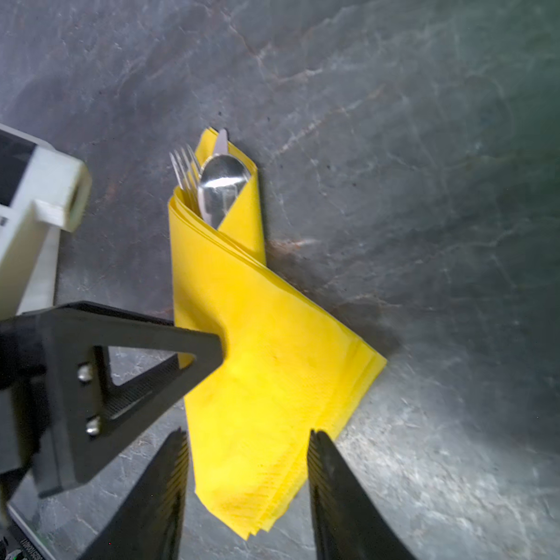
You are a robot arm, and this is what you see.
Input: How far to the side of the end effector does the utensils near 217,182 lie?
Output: 1.4 centimeters to the left
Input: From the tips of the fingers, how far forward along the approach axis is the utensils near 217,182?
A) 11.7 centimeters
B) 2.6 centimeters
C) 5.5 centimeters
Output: A
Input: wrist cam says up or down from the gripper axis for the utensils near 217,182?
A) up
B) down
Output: A
